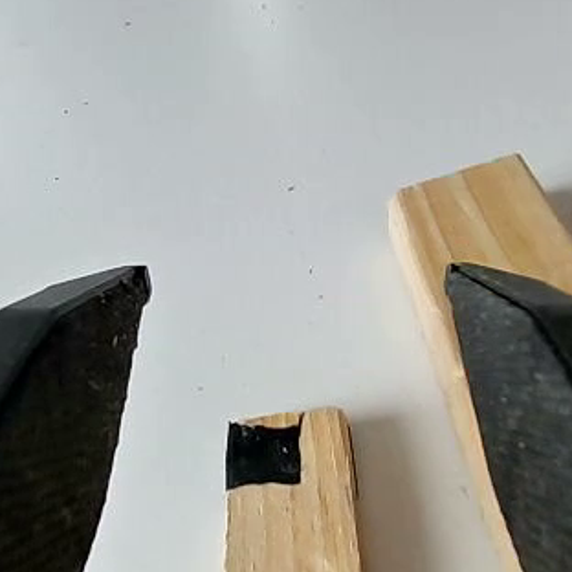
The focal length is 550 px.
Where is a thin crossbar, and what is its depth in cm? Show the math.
Position in the image: (292, 527)
Endpoints: (226, 528), (356, 528)
Apparent size = 356 - 226 = 130 px
Actual size ≈ 2.6 cm
Depth = focal length * actual size / apparent size = 550 * 2.6 / 130 = 11.0 cm
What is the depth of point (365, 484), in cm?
11.9
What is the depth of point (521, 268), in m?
0.131
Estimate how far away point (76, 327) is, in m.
0.074
